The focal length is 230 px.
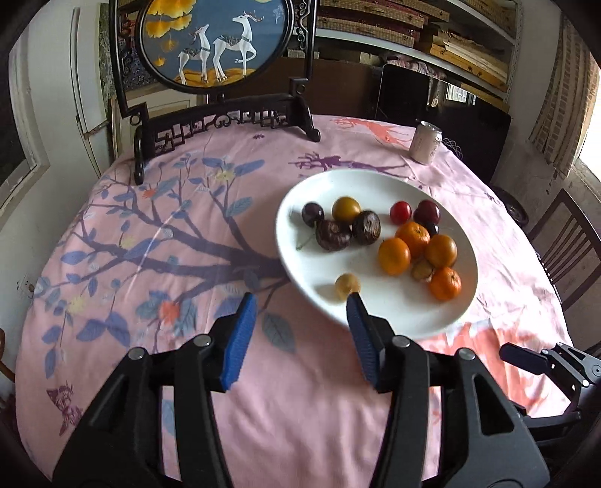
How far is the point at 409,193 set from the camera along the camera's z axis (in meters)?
0.323

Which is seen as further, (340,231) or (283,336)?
(340,231)

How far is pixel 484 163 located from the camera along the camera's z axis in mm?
1094

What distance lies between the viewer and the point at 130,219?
0.280 metres

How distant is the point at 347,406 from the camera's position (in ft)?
0.506

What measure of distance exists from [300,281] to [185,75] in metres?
0.413

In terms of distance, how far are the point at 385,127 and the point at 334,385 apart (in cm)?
66.9

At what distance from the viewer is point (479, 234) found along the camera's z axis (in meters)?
0.309

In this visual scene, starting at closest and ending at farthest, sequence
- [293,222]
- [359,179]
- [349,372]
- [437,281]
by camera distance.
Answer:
[349,372] < [437,281] < [293,222] < [359,179]

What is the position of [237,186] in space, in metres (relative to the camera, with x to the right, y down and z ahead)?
(-0.095, -0.078, 0.333)

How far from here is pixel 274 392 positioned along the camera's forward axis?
0.523 ft

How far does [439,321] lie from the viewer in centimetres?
18.8

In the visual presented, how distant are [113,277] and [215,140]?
0.347m

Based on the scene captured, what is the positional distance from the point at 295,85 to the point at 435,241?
42.7 cm

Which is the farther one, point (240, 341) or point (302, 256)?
point (302, 256)

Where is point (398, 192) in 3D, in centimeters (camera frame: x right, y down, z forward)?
(15.1, -7.1, 32.8)

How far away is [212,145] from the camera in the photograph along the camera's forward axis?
423 millimetres
